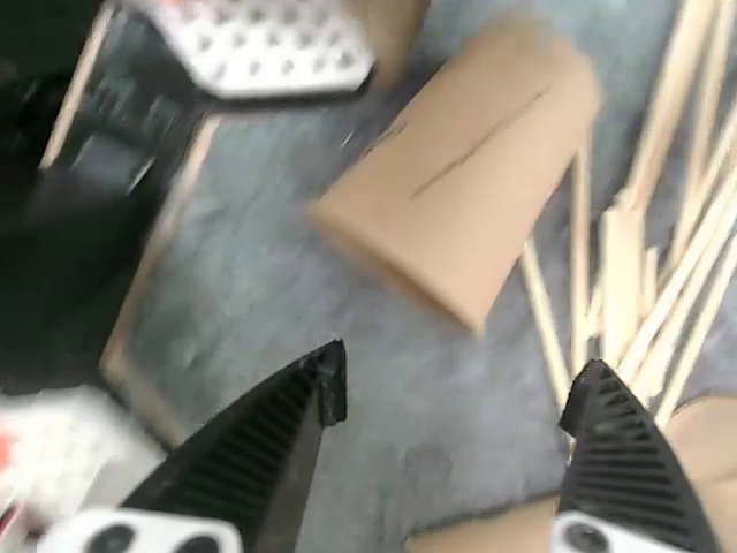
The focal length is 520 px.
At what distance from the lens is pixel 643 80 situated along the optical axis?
0.244 meters

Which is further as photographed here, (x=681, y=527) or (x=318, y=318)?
(x=318, y=318)

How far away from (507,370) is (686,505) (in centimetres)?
17.2

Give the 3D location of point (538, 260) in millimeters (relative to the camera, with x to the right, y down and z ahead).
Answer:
(81, -5, 242)

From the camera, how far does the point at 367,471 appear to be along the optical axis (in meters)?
0.240

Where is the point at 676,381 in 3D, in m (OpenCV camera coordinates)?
(0.163, 0.057, 0.273)

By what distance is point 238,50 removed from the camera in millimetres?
177

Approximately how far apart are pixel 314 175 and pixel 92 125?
0.258 ft

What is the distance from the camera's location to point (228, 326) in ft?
0.686

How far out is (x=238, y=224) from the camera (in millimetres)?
202

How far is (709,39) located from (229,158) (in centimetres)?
23.0

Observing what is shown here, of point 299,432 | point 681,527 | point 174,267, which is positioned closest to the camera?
point 681,527

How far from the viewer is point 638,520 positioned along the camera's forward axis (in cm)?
7.8

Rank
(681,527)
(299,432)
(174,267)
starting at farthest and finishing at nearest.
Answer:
1. (174,267)
2. (299,432)
3. (681,527)

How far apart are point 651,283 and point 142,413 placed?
242mm

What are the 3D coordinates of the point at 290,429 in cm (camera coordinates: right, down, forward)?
(-1.4, 3.1, 10.2)

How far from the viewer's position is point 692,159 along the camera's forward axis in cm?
25.8

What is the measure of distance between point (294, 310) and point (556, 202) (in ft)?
0.421

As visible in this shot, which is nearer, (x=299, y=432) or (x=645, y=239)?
(x=299, y=432)

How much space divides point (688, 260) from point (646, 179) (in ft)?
0.157

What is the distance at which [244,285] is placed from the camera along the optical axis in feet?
0.681

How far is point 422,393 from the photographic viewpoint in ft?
0.795

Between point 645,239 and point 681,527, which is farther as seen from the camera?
point 645,239
